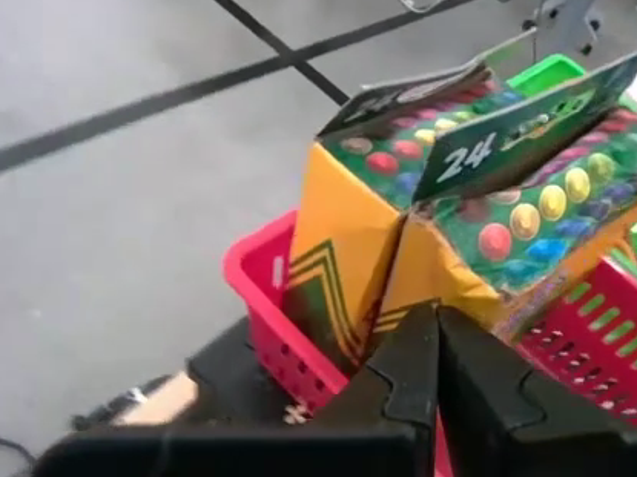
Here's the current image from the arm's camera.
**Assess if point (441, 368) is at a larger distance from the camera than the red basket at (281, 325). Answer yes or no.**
No.

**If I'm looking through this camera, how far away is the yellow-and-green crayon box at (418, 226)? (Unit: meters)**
0.099 m.

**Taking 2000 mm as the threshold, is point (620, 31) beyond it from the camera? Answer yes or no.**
Yes.

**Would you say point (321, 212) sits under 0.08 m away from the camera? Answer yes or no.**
No.

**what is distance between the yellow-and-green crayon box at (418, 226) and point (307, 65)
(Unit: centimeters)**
199.9 cm.

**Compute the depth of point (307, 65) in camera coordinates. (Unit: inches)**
77.9 in.

